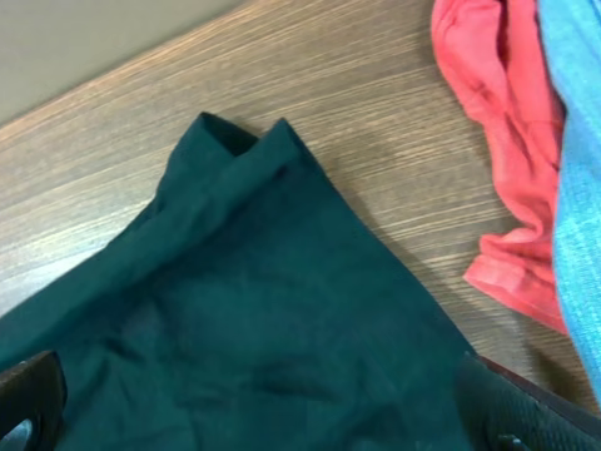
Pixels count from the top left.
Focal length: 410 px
> Any idea how far the spot at pixel <369, 174> is from the spot at pixel <269, 202>? Give it in centimetres.
7
> Which has more distance from the camera: the spot at pixel <381, 432> or the spot at pixel <263, 69>?
spot at pixel <263, 69>
> The spot at pixel <513, 382> to the spot at pixel <520, 46>, how far? Give it in centimetres.
22
